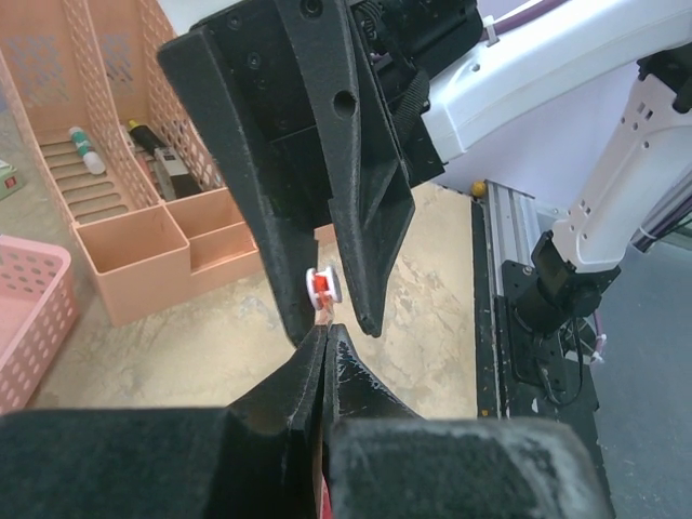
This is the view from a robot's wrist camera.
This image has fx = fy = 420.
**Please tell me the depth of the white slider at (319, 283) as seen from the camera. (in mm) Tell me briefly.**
The camera sees the white slider at (319, 283) at a depth of 145 mm.

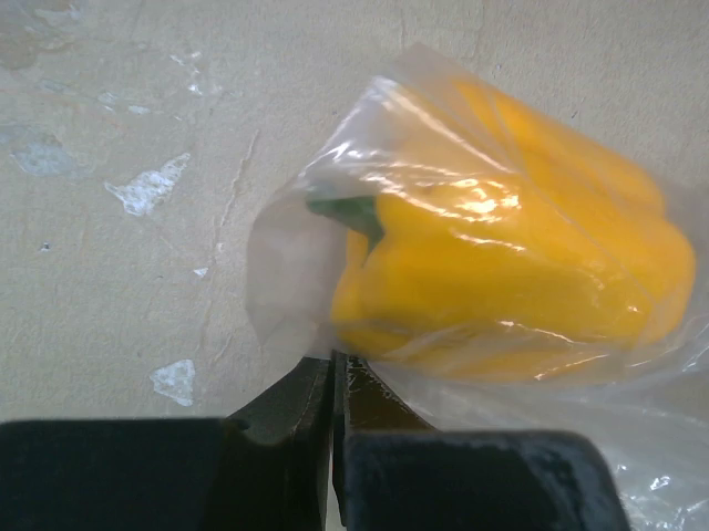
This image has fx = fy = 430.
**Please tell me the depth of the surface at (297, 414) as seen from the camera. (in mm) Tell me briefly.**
The camera sees the surface at (297, 414) at a depth of 79 mm.

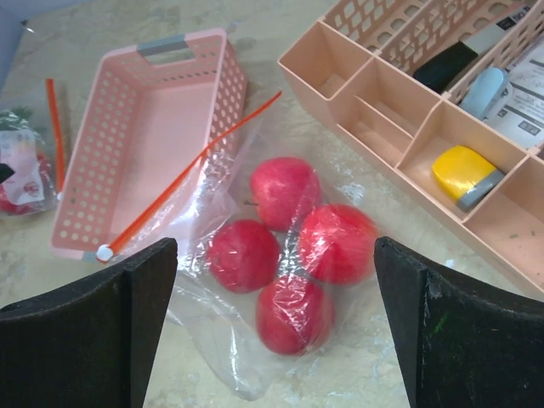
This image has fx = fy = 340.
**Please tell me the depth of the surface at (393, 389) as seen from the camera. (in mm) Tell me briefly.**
The camera sees the surface at (393, 389) at a depth of 314 mm.

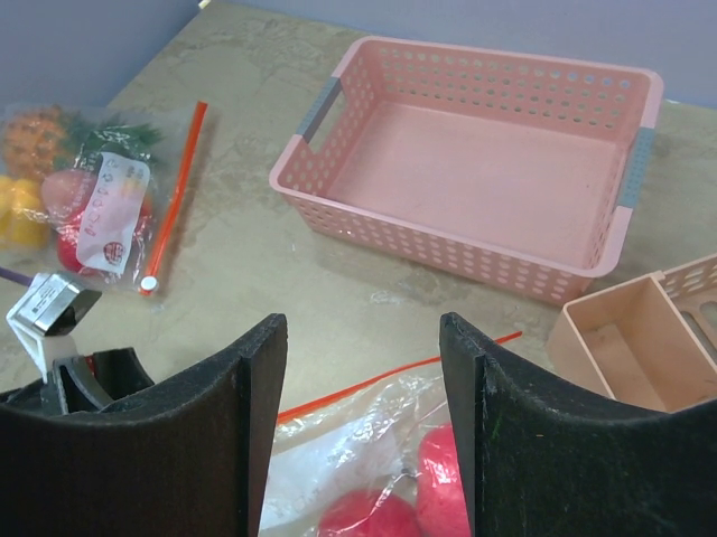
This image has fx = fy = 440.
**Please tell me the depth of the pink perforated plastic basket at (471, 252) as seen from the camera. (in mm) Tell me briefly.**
The camera sees the pink perforated plastic basket at (471, 252) at a depth of 352 mm.

